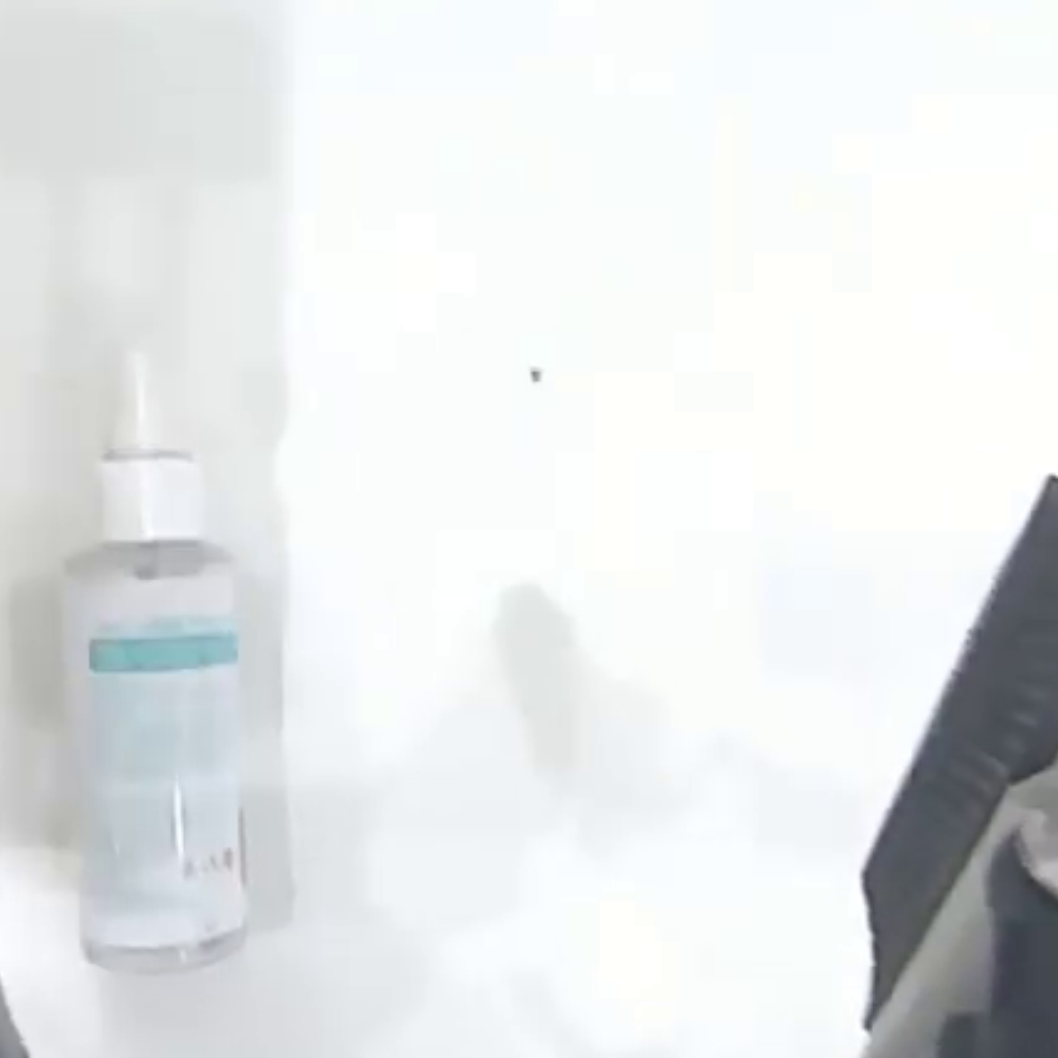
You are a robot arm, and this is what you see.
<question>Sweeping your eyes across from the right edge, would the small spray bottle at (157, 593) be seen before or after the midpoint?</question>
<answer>after</answer>
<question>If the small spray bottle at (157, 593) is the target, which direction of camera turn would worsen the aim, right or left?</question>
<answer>right</answer>
